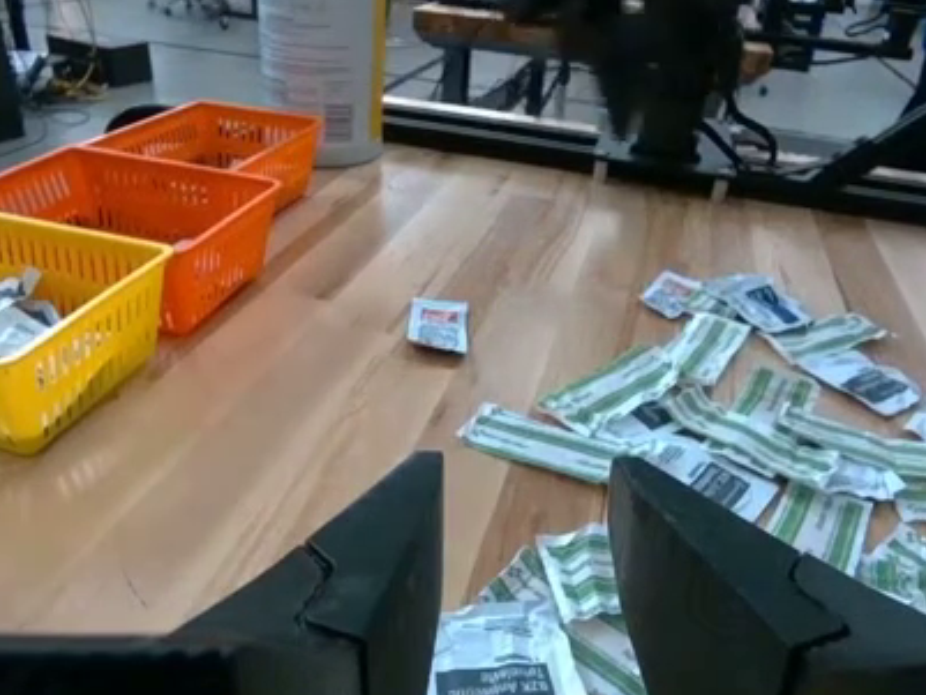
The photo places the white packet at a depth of 23.6 cm.
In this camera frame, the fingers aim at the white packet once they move down.
